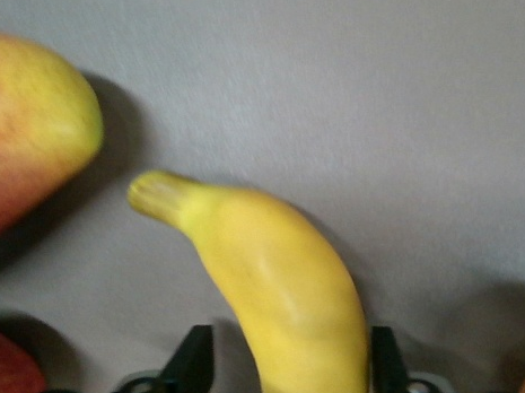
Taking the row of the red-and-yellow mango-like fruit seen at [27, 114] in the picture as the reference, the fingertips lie below it.
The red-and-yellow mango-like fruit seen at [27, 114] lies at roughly 122 mm from the camera.
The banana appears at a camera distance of 127 mm.
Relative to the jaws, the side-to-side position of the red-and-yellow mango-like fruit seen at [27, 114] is 71 mm left.
